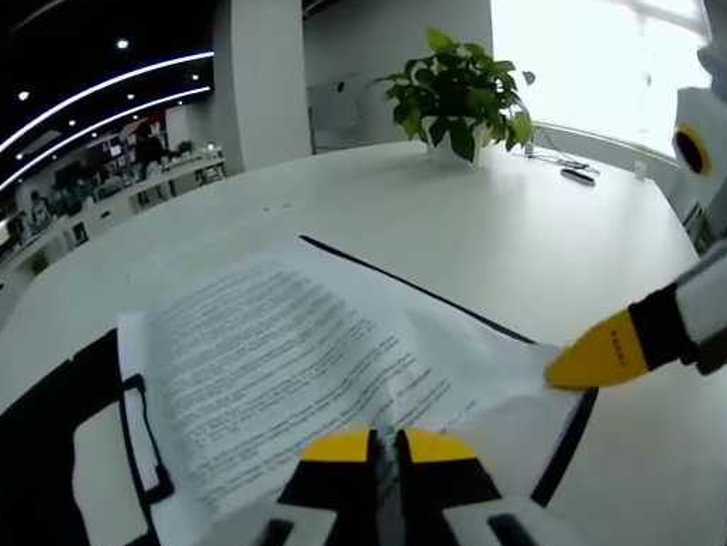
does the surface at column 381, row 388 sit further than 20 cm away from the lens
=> no
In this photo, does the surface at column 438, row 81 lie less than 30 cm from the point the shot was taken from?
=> no
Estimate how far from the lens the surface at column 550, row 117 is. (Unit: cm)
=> approximately 164.2 cm
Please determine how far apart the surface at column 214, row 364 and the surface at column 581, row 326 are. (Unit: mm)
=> approximately 246 mm
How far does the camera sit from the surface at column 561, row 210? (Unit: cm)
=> approximately 38.2 cm
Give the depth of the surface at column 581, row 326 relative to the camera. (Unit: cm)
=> approximately 16.9 cm
